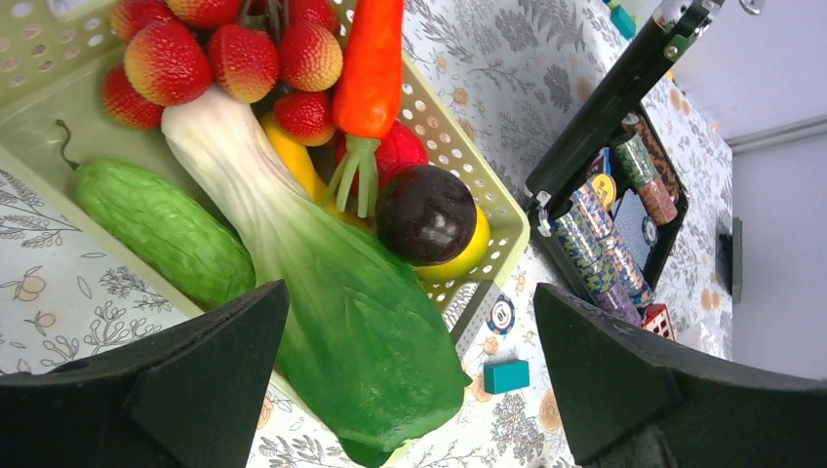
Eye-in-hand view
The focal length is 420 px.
Q: If things can only be pushed leftward in the camera's view, which of the red fruit located at [165, 58] or the round yellow fruit located at [432, 277] should be pushed to widen the gap between them?
A: The red fruit.
Q: Which way, left or right, is the wrong direction to pan the camera to centre the red fruit located at [165, 58]?
A: Right.
Q: If a robot cleared objects in order of distance from the camera, farthest first, would the red fruit located at [165, 58] be cleared before the round yellow fruit located at [432, 277]?
A: No.
Q: First claim: the red fruit located at [165, 58] is closer to the camera than the round yellow fruit located at [432, 277]. Second claim: the round yellow fruit located at [432, 277] is closer to the camera than the red fruit located at [165, 58]. Which should be accepted, the second claim or the first claim?
A: The first claim.
Q: Turn the image upside down: which of the carrot or the round yellow fruit located at [432, 277] would now appear lower?
A: The carrot.
